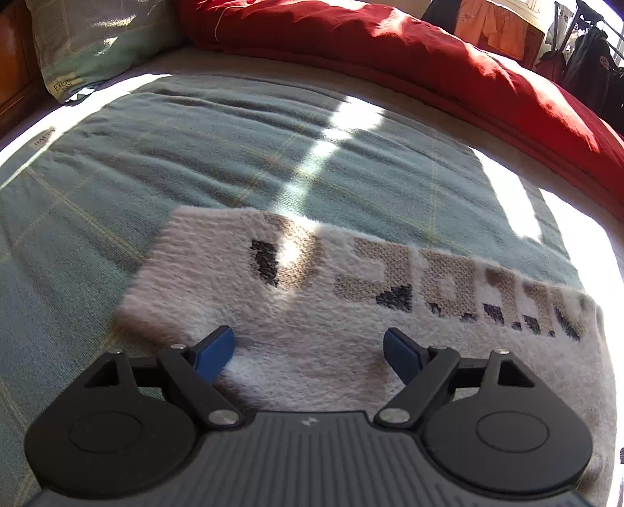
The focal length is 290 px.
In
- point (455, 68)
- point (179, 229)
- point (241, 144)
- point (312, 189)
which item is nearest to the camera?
point (179, 229)

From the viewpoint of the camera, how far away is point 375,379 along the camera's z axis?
0.145 metres

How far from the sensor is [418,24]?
1.481 feet

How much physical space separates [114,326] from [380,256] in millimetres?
182

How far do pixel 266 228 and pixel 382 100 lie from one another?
1.131 ft

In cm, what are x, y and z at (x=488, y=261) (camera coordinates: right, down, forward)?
(14.7, -0.2, 20.9)

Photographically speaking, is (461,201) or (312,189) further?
(461,201)

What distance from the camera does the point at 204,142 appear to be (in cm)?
26.9

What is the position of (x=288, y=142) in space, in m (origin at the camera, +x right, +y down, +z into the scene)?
(-0.023, -0.127, 0.286)

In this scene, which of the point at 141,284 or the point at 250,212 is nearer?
the point at 141,284

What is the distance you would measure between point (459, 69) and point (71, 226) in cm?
60.0

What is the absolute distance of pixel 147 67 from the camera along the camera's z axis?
45.8 cm

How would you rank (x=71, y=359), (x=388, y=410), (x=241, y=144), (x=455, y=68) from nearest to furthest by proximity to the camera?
(x=388, y=410), (x=71, y=359), (x=241, y=144), (x=455, y=68)

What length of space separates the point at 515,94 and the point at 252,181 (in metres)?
0.501

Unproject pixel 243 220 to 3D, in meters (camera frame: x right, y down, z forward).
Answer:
(-0.047, -0.030, 0.198)

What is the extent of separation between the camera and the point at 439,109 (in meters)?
0.431

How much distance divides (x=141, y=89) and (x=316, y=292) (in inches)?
18.46

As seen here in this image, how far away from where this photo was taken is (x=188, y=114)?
0.311 metres

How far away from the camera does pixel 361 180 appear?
10.33 inches

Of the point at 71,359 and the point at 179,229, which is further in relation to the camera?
the point at 179,229

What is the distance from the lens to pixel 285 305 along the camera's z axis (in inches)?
6.55

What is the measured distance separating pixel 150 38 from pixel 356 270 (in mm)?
733

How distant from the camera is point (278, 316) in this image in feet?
0.532
